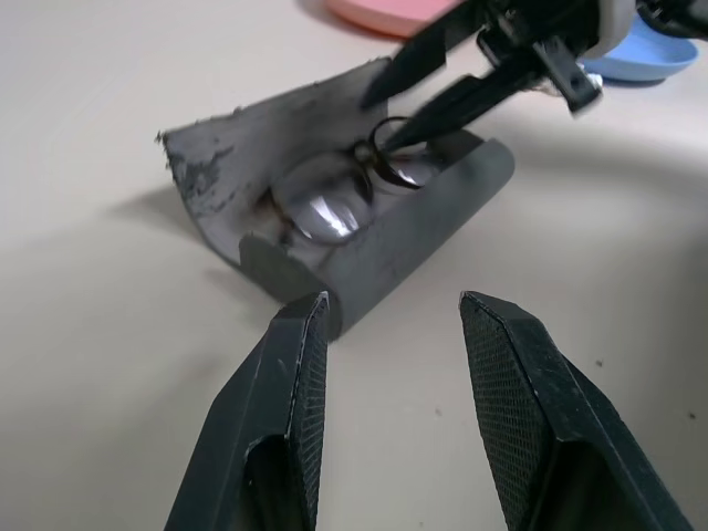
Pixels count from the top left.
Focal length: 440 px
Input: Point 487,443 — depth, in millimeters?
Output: Depth: 87 millimeters.
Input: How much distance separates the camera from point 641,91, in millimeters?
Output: About 389 millimeters.
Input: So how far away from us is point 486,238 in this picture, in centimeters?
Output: Depth: 22.4 centimeters.
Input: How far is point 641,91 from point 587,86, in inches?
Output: My estimate is 10.8 inches.
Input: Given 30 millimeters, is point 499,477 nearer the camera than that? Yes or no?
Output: no
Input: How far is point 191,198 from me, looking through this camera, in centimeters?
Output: The depth is 19.1 centimeters.
